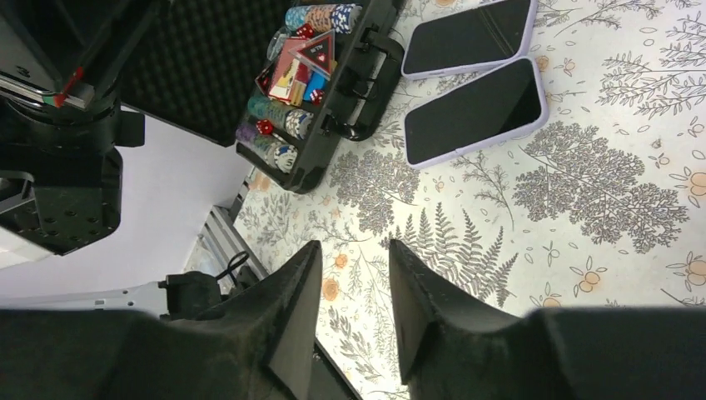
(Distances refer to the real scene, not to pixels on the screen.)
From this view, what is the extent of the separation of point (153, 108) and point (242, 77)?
149 mm

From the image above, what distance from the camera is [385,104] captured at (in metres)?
0.47

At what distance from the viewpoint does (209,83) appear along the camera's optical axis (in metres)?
0.59

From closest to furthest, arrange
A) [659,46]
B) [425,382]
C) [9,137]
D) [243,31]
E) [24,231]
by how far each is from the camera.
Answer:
[425,382] < [9,137] < [24,231] < [659,46] < [243,31]

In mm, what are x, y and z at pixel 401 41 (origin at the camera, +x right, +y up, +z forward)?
(60, 217, 479)

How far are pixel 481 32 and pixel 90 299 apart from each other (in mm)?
514

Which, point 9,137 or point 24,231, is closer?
point 9,137

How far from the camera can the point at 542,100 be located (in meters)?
0.32

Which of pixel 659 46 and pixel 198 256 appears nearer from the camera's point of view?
pixel 659 46

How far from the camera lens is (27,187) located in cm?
23.5

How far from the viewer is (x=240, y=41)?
58.8 cm

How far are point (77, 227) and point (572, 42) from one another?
1.430ft

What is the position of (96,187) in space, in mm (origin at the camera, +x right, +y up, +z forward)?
(-178, 11, 244)

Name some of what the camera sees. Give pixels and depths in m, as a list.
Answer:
- cloth (491, 187): 0.344 m

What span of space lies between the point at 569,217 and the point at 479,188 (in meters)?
0.09

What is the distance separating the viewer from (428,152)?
39.1cm

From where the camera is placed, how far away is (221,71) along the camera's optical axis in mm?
590

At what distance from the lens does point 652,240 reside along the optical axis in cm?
25.2
